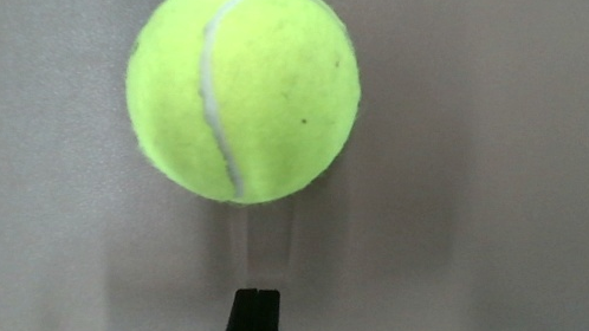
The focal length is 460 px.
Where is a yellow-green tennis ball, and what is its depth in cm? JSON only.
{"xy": [243, 86], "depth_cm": 11.2}
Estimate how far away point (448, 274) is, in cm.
17.6
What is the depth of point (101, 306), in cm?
15.8
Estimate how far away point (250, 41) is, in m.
0.111
